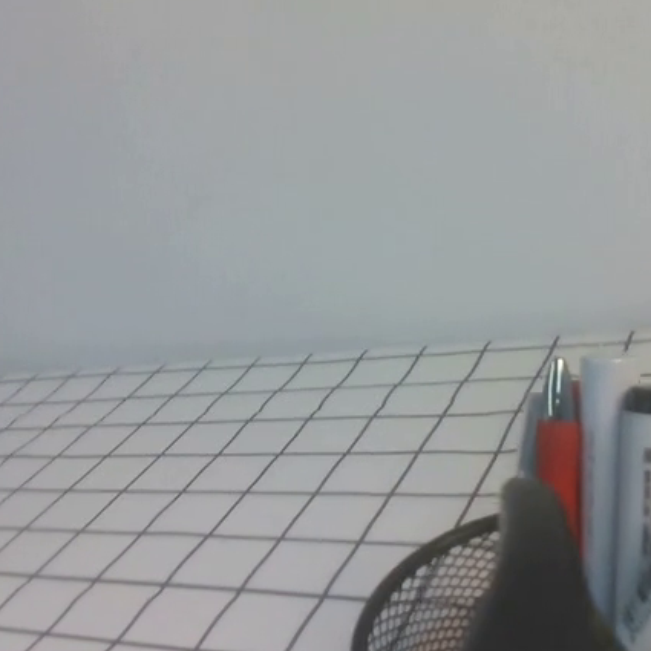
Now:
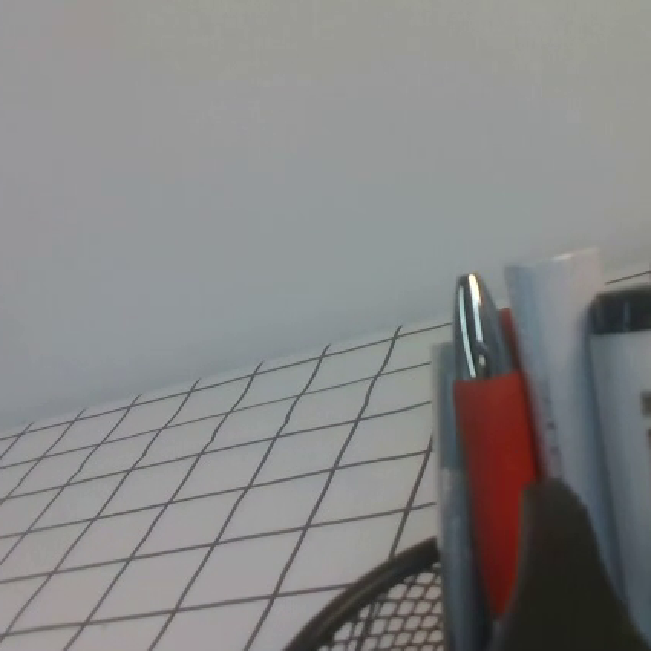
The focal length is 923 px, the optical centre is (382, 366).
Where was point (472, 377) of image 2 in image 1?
[549, 418]
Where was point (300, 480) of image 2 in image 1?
[389, 456]
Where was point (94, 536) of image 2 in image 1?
[217, 469]
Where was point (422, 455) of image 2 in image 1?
[491, 455]
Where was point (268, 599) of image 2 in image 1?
[355, 544]
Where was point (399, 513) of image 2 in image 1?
[466, 497]
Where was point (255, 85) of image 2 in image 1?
[406, 126]
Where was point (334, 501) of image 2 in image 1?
[415, 478]
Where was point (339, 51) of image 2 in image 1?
[481, 112]
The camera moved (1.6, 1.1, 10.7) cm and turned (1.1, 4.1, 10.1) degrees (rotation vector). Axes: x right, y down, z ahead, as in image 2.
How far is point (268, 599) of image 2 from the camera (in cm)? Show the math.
In image 1: (355, 544)
Lens distortion: small
Without the rotation = (355, 544) rotated by (-1.1, -4.1, -10.1) degrees = (322, 571)
Shift in x = 322 − 268 = 54 px
Pixels from centre = 322 − 382 = -60 px
Depth = (focal length × move right − pixels from centre × move ahead) ÷ shift = (923 × 1.6 − (-60) × 10.7) ÷ 54 = (1476.8 − (-642)) ÷ 54 = 2118.8 ÷ 54 = 39.2 cm
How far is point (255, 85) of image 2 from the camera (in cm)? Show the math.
In image 1: (406, 126)
Lens distortion: small
Without the rotation = (406, 126) rotated by (-1.1, -4.1, -10.1) degrees = (299, 150)
Shift in y = 150 − 85 = 65 px
Pixels from centre = 150 − 366 = -216 px
Depth = (focal length × move down − pixels from centre × move ahead) ÷ shift = (923 × 1.1 − (-216) × 10.7) ÷ 65 = (1015.3 − (-2311.2)) ÷ 65 = 3326.5 ÷ 65 = 51.2 cm
